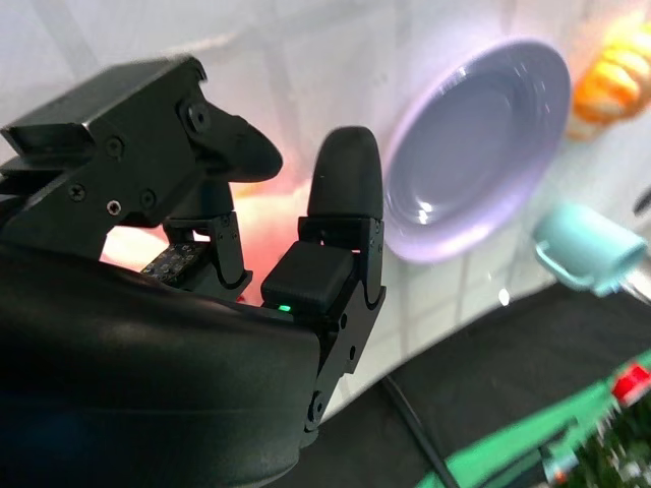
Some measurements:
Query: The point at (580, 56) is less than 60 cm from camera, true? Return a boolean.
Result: True
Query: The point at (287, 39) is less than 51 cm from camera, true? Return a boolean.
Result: True
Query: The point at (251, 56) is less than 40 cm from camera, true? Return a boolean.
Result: True
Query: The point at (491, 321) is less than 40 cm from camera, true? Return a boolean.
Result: False
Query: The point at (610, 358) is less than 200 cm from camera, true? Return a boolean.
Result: True
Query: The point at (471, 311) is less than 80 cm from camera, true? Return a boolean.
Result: True
